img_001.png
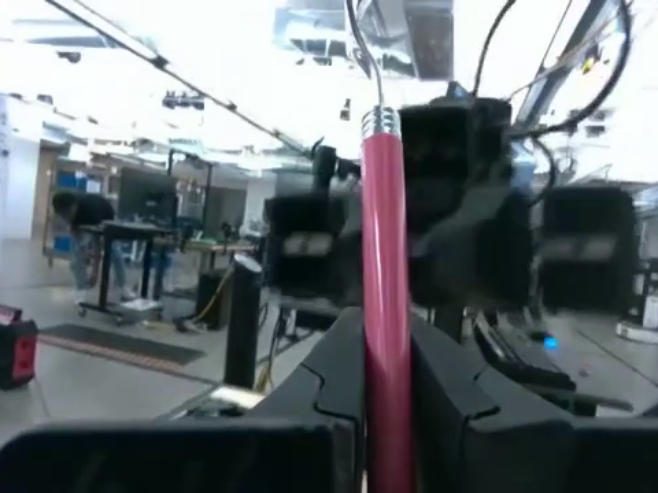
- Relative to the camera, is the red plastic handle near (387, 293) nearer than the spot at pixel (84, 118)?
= Yes.
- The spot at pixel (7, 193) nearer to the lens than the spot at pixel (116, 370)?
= No.
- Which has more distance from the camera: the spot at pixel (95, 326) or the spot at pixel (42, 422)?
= spot at pixel (95, 326)
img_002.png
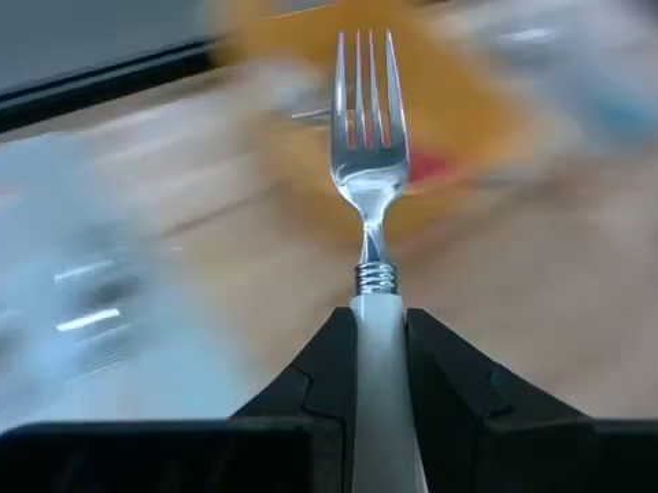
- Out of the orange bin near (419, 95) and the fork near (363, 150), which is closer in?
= fork
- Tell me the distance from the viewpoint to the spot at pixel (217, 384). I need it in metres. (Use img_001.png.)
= 3.04
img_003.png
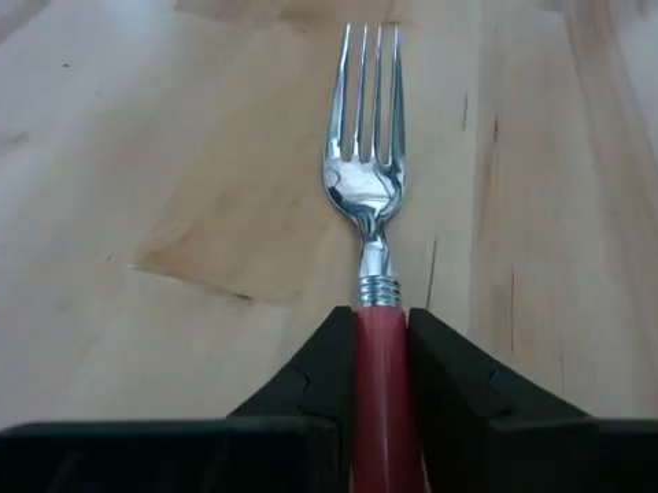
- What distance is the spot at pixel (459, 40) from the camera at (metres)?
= 0.17
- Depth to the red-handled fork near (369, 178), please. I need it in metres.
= 0.12
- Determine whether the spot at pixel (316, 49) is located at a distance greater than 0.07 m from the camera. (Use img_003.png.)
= Yes.
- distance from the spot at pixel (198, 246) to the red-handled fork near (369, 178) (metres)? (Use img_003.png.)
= 0.05
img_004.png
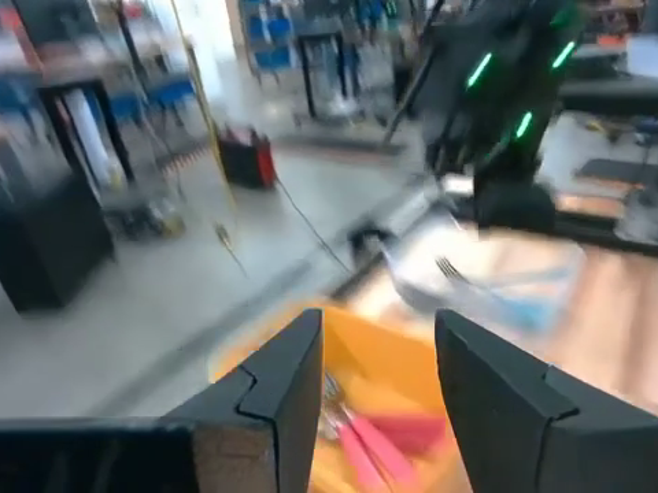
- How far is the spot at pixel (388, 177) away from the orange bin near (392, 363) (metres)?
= 2.93
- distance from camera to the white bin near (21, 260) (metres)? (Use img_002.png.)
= 0.28
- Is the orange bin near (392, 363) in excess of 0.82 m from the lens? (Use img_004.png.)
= No.
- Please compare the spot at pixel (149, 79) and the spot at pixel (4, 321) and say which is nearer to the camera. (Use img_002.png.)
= spot at pixel (4, 321)
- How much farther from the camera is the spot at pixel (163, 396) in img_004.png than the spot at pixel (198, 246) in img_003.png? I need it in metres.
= 1.53
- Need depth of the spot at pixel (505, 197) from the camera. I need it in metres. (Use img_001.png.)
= 0.20
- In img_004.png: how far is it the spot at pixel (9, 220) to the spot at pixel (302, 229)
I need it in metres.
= 1.44
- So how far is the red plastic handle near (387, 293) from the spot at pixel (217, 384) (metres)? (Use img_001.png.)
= 3.19
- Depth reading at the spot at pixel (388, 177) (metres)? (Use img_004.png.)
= 3.26
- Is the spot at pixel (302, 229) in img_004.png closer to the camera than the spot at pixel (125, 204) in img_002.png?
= No.
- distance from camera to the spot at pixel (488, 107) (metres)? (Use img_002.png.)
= 0.29
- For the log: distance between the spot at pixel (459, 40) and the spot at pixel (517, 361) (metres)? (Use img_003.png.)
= 0.13
